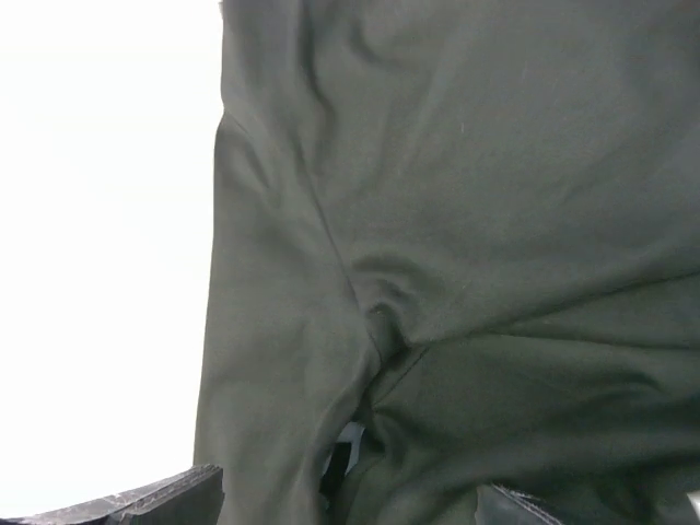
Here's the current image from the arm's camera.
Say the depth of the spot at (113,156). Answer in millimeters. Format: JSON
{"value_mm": 247}
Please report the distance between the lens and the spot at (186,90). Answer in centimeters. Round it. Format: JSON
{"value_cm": 22}
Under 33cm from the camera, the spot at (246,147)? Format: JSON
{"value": true}
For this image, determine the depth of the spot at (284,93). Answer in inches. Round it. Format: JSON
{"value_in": 8}
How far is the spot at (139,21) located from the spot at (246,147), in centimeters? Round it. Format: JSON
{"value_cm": 10}
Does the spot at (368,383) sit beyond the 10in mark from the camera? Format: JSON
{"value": false}
